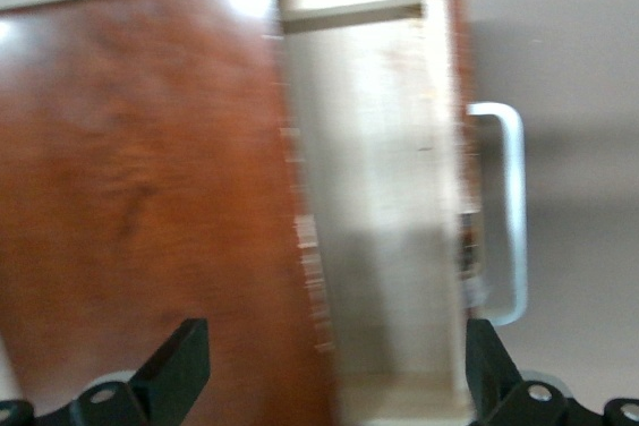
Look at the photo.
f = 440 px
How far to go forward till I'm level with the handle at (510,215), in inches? Close to 11.4 inches.
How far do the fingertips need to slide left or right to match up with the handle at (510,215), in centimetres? My estimate is 15.9 centimetres to the right.
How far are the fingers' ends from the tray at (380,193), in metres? About 0.180 metres from the tray at (380,193).
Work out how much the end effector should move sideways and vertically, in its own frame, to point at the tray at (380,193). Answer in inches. Move 0.8 inches to the right and 0.9 inches up.
